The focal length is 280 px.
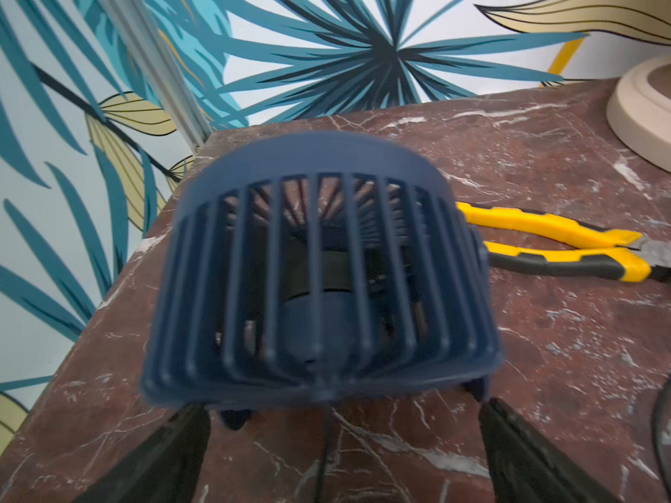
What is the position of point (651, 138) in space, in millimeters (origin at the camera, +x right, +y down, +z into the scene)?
(268, -89, 229)

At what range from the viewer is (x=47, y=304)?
278 mm

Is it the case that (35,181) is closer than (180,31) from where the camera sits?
Yes

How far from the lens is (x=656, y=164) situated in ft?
0.757

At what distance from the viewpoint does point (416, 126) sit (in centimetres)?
33.6

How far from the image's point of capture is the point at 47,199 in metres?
0.280

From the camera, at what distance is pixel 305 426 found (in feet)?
0.559

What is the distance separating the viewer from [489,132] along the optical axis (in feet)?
0.993

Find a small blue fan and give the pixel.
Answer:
(320, 270)

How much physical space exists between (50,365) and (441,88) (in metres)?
0.532

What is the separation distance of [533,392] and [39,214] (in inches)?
16.68

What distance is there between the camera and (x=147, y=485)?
0.068 metres

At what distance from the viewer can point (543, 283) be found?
193 millimetres

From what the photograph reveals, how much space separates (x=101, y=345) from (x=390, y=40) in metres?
0.427

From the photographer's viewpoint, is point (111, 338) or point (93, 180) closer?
point (111, 338)

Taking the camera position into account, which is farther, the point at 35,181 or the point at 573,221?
the point at 35,181

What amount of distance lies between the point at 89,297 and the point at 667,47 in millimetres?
716

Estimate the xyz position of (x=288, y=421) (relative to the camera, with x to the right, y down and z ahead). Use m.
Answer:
(-0.029, 0.097, 0.174)
